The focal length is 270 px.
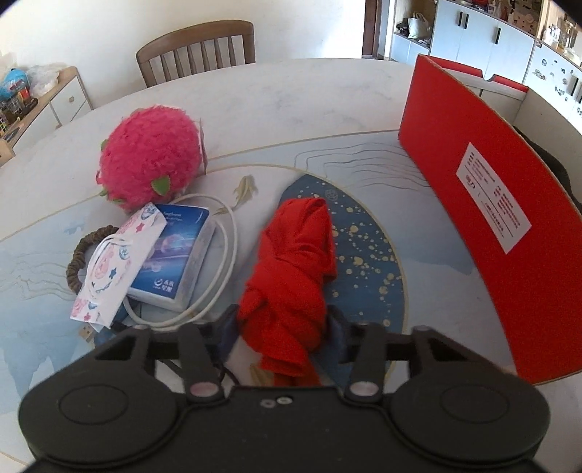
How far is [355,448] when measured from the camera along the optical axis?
0.136 ft

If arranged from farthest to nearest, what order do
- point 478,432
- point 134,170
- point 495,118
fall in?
point 134,170 → point 495,118 → point 478,432

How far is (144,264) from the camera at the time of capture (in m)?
0.160

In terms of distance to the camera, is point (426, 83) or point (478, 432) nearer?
point (478, 432)

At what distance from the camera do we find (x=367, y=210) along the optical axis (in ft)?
0.708

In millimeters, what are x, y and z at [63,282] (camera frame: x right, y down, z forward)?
(-208, 32, 188)

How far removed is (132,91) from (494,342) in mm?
1323

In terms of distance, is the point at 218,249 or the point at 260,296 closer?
the point at 260,296

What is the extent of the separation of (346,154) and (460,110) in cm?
12.7

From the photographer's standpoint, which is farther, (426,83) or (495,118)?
(426,83)

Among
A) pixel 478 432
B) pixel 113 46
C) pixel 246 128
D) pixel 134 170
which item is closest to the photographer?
pixel 478 432

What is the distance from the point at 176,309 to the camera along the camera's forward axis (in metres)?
0.162

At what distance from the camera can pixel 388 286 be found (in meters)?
0.178

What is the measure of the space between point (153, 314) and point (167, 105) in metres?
0.336

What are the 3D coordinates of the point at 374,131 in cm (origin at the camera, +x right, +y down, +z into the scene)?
(10.1, -13.4, 28.1)

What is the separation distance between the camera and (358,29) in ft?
2.965

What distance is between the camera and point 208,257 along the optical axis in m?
0.197

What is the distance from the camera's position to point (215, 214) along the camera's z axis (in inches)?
8.64

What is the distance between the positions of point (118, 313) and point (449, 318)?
23.6cm

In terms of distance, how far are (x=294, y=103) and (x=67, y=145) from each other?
0.392 metres

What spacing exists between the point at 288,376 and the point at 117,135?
20.7cm

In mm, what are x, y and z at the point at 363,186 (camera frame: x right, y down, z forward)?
(69, -55, 232)

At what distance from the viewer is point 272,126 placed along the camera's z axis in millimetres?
290
